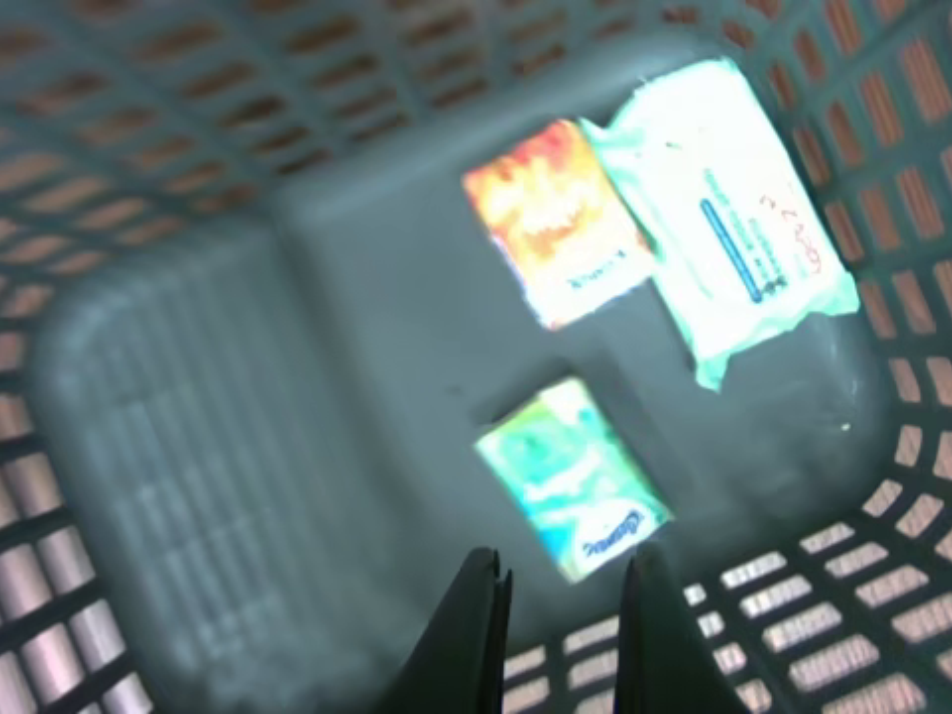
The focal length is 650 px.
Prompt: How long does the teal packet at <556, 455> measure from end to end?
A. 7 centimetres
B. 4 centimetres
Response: A

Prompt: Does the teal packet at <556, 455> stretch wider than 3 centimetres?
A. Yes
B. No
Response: A

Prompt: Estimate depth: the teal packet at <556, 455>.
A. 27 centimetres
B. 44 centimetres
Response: A

